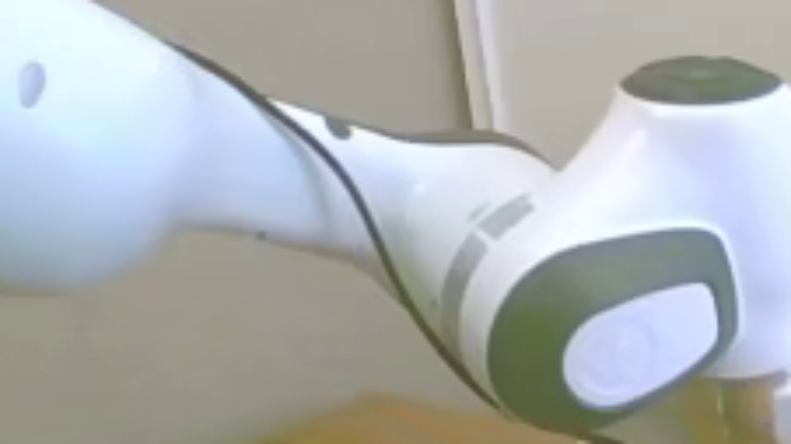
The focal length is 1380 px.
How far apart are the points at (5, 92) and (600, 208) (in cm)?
23.3
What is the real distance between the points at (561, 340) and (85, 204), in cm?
19.0
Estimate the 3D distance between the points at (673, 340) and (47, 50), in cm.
26.3
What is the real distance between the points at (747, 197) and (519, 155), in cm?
12.2
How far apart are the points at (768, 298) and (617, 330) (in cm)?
8.1
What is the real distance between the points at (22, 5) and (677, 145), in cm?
25.4
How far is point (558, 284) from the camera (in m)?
0.54
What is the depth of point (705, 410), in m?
0.63
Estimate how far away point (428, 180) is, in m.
0.63
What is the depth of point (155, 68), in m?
0.46
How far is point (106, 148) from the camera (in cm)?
43.9
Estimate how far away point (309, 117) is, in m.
0.60
